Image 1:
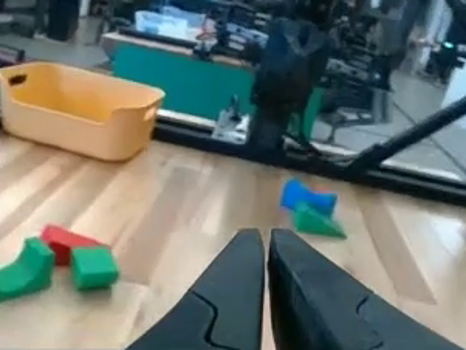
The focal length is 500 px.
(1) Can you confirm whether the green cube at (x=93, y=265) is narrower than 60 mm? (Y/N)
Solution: Y
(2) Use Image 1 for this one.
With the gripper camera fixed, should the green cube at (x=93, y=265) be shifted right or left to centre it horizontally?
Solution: right
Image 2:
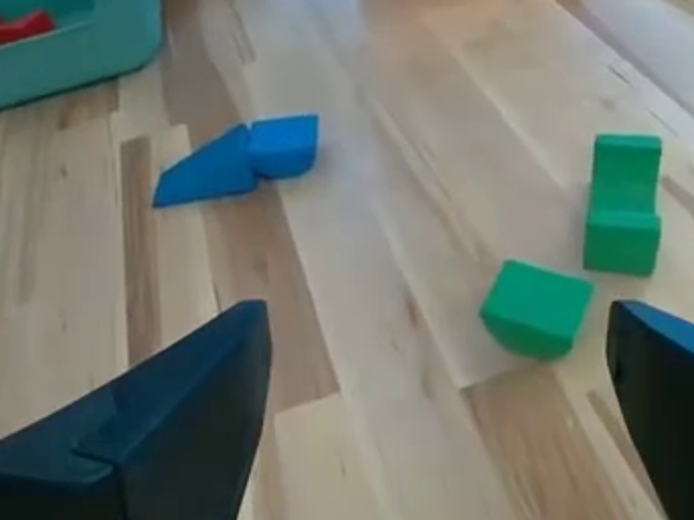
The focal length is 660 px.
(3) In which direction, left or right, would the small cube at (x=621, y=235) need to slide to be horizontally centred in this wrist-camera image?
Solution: left
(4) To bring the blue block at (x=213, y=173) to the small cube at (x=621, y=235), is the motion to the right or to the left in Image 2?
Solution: right
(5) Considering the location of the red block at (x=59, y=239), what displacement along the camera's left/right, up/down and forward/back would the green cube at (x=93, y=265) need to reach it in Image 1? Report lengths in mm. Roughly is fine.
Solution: left 36 / up 16 / forward 29
